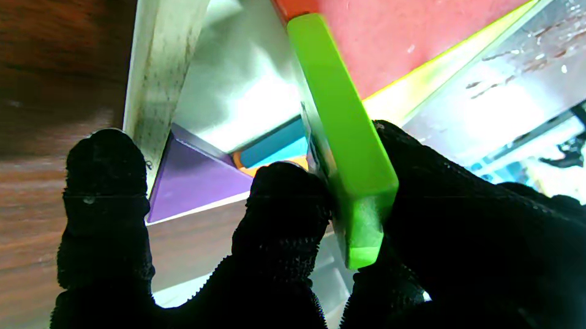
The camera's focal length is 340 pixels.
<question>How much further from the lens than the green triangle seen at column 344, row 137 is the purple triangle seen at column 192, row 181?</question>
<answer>0.071 meters</answer>
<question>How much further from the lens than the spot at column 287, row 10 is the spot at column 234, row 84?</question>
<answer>0.033 meters</answer>
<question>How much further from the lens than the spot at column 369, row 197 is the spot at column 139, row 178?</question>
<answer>0.027 meters</answer>
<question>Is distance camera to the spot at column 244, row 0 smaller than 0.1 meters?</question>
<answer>yes</answer>
